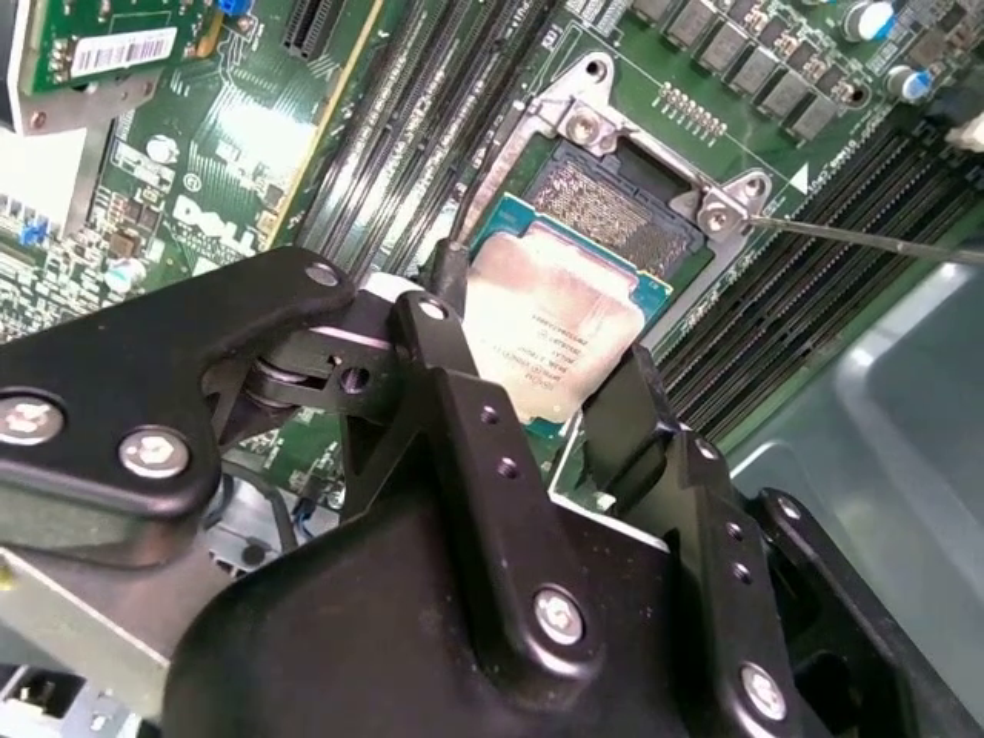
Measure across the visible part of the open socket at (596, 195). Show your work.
Physical size ≈ 5.2 cm
Edges: (543, 164), (695, 252)
Size in the image = √((695 − 543)² + (252 − 164)²) = 176 px
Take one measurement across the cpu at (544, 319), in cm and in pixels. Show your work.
Physical size ≈ 4.3 cm
Edges: (467, 269), (614, 364)
Size in the image = √((614 − 467)² + (364 − 269)²) = 175 px
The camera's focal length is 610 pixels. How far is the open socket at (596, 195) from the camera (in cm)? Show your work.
Depth = focal length × physical size ÷ size in the image = 610 × 5.2 ÷ 176 = 18.0 cm
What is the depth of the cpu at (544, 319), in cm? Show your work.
Depth = focal length × physical size ÷ size in the image = 610 × 4.3 ÷ 175 = 15.0 cm
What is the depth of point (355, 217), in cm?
17.9
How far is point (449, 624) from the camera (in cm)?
6.3
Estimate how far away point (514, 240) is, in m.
0.13
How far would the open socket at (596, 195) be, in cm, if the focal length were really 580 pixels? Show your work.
Depth = focal length × physical size ÷ size in the image = 580 × 5.2 ÷ 176 = 17.1 cm
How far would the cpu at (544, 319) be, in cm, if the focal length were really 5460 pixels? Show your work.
Depth = focal length × physical size ÷ size in the image = 5460 × 4.3 ÷ 175 = 134.2 cm
